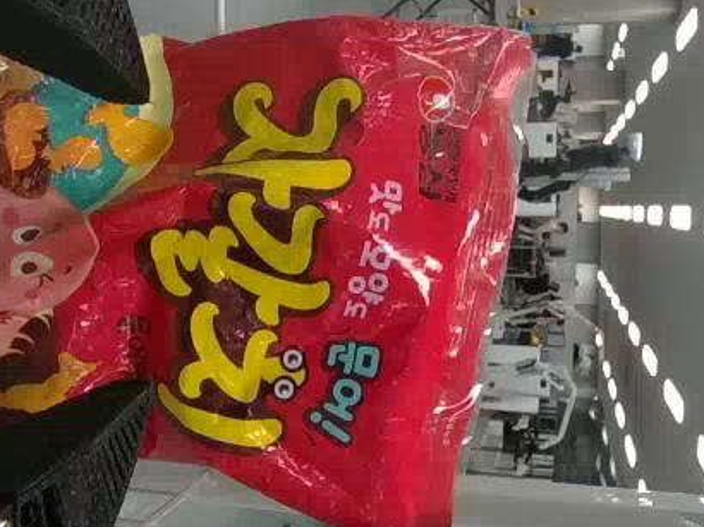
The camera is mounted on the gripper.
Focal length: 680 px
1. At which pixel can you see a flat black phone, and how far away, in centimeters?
I can't see the flat black phone here.
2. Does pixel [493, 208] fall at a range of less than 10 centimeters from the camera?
no
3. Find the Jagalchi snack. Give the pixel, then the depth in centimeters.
[297, 261], 19.8 centimeters
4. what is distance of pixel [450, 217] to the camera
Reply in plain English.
It's about 20.4 centimeters away.
